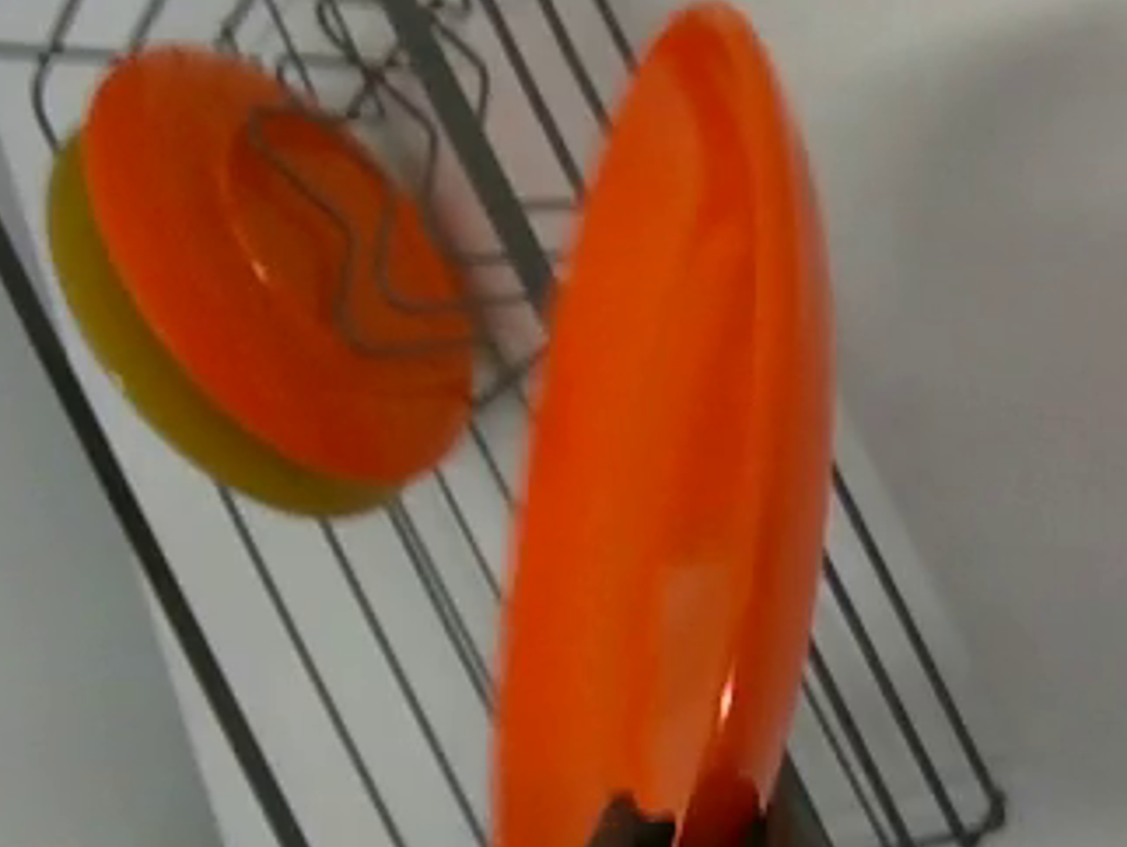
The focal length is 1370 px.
<question>which way would the orange plate at 232,264 have to go, left or right, to be in the middle of the frame horizontally?
[A] right
[B] left</question>
<answer>A</answer>
<question>Vertically in the frame, which direction is the orange plate at 232,264 from the yellow plate at 187,421: down or up?
[A] down
[B] up</question>
<answer>B</answer>
<question>Should the yellow plate at 187,421 be moved right or left so that it lands in the horizontal middle of the photo?
[A] left
[B] right</question>
<answer>B</answer>
